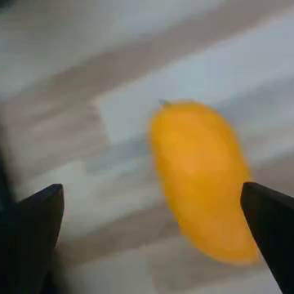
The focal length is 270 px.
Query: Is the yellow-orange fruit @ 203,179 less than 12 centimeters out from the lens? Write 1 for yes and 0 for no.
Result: 0
